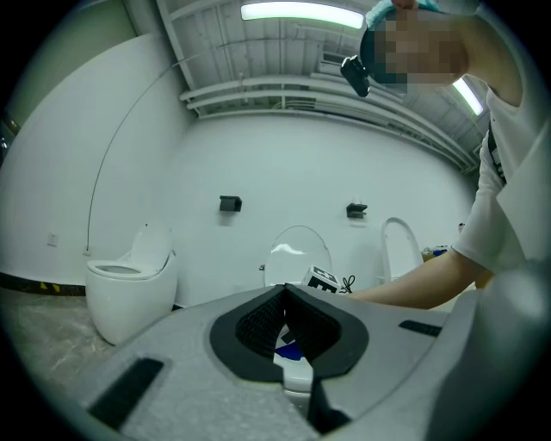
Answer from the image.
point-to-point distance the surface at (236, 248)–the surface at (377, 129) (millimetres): 2506
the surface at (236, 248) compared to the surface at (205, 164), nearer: surface at (236, 248)
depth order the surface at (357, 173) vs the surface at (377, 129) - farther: surface at (377, 129)
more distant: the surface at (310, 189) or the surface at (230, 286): surface at (310, 189)
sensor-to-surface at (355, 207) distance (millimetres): 1029
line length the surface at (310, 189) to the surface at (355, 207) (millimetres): 434
